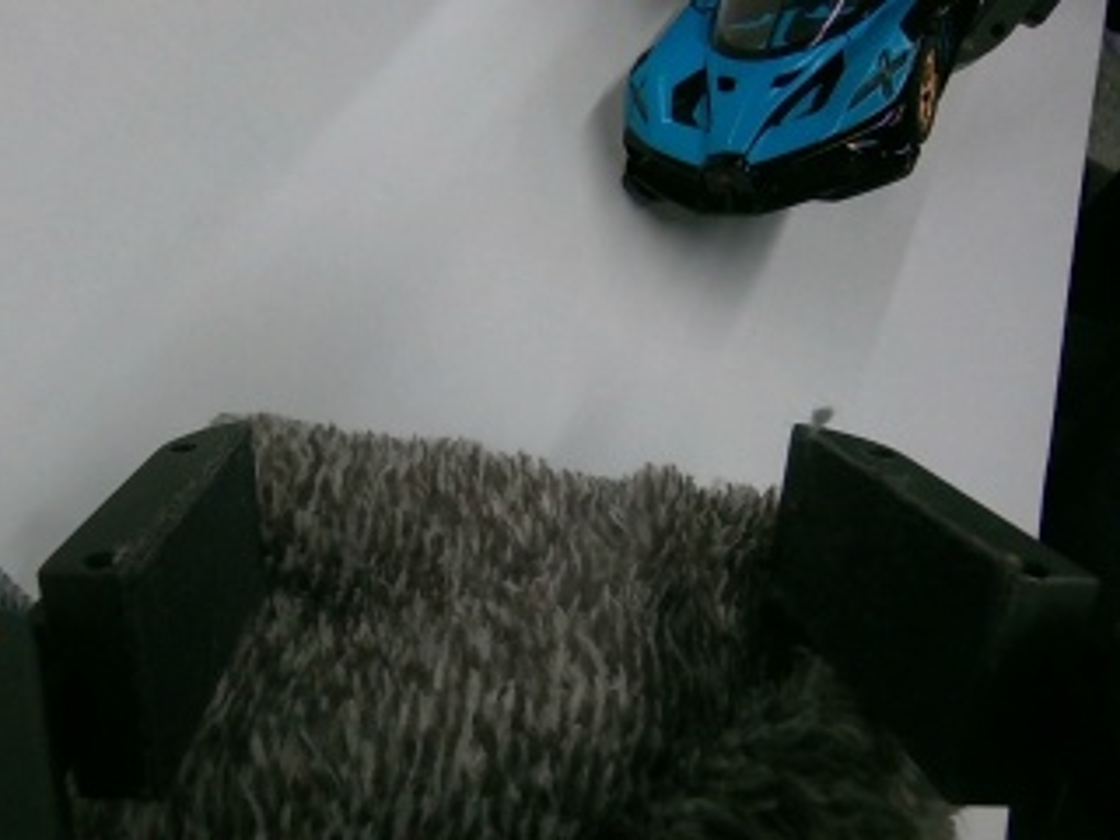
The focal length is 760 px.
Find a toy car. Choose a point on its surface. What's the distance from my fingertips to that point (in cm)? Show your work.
Where the fingertips would meet: at (517, 470), depth ≈ 11.4 cm
Toy car: at (782, 89), depth ≈ 17.6 cm
Ahead = object depth − fingertip depth = 17.6 − 11.4 = 6.2 cm
Right of the fingertips ≈ 6.7 cm
Down from the fingertips ≈ -8.5 cm
Distance = √(ahead² + right² + down²) = √(6.2² + 6.7² + (-8.5)²) = 12.5 cm
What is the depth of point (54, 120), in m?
0.18
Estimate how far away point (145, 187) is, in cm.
18.1
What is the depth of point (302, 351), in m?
0.17
